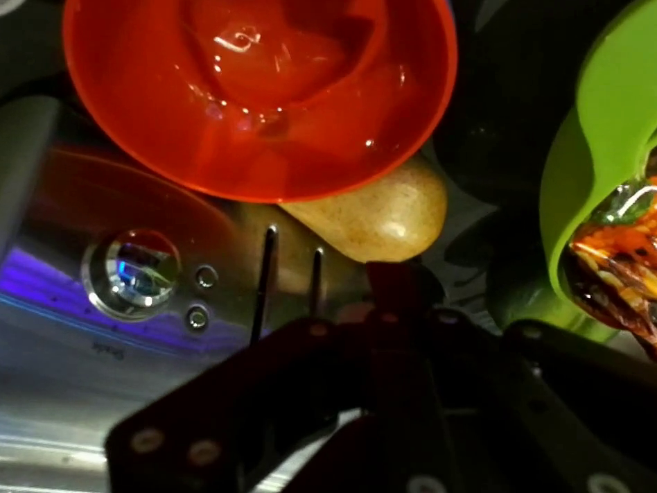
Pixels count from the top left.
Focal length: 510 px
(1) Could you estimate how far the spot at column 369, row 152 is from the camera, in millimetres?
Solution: 216
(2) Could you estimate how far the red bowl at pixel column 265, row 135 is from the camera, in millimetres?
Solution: 236
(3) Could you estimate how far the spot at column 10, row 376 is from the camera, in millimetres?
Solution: 169
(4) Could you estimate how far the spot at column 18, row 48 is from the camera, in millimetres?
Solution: 233
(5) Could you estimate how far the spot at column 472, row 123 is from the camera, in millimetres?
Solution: 264
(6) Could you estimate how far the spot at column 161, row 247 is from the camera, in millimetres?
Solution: 210
